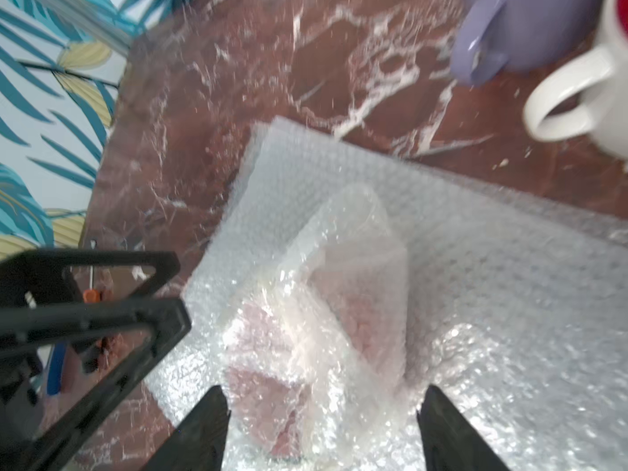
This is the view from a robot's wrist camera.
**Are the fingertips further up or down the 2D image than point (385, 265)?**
down

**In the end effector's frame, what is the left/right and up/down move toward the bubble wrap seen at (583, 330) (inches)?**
right: 5.9 inches, down: 1.5 inches

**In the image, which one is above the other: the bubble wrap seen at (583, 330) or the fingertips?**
the bubble wrap seen at (583, 330)

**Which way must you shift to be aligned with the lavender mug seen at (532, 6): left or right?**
right

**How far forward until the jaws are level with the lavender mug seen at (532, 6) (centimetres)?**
13.9 centimetres

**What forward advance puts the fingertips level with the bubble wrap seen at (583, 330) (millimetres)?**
70 millimetres

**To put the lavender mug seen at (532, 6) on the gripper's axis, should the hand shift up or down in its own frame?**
up

